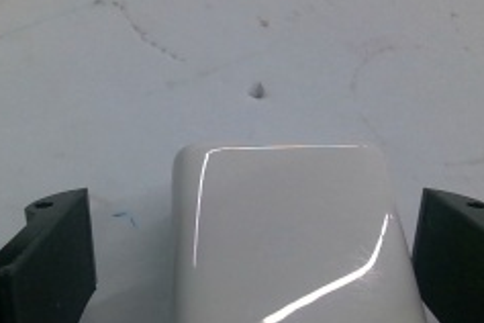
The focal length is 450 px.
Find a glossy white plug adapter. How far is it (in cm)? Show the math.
Pixel: (299, 313)
Edge pixels: (176, 270), (411, 270)
Size in the image = 411 - 176 = 235 px
Actual size ~ 3.9 cm
Distance from the camera = focal length * actual size / size in the image = 450 * 3.9 / 235 = 7.5 cm
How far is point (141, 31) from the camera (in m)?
0.150
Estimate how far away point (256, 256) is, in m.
0.075
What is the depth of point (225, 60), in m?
0.145
